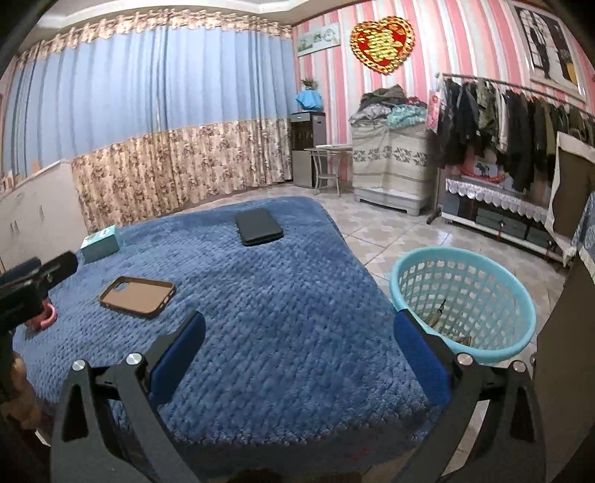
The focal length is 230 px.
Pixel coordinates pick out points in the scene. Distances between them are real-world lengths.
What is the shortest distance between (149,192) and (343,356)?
8.543 ft

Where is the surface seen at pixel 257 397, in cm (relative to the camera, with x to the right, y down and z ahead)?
(-3.7, 13.7, 16.7)

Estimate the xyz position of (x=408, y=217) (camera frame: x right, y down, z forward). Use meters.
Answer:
(1.006, -0.242, 1.923)

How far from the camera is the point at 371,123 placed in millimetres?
1878

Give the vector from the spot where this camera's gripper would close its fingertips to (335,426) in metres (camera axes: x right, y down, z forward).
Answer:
(0.028, 0.112, 0.011)

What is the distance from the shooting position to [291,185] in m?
3.171

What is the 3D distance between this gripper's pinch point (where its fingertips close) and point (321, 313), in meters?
0.142

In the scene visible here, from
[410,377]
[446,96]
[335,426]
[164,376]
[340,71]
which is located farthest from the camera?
[340,71]

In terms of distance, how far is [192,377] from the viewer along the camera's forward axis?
0.596 ft

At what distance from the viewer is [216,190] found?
2702 millimetres

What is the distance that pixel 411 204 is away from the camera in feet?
6.337

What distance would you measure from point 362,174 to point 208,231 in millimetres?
2006

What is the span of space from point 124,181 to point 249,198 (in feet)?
4.979

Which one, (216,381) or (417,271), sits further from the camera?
(417,271)

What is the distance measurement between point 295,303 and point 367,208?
6.721 feet

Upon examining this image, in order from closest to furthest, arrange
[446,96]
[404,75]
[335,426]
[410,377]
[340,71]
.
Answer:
1. [335,426]
2. [410,377]
3. [446,96]
4. [404,75]
5. [340,71]

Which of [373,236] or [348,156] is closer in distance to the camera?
[373,236]

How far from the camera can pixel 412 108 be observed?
1.638m

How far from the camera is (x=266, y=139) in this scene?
9.354 feet

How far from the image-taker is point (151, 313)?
251 millimetres

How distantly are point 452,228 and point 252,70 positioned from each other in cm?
298.1

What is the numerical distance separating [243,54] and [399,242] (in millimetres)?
2917

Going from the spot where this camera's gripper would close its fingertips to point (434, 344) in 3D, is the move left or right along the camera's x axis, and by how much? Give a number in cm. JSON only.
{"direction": "right", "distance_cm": 5.2}

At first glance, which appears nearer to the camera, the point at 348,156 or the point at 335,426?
the point at 335,426

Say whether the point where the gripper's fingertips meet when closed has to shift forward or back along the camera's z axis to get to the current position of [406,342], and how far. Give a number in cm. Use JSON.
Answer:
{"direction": "back", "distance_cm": 4.0}

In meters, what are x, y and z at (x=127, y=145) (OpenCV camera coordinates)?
(-1.785, -1.024, 1.726)

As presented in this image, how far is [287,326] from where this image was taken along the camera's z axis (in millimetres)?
246
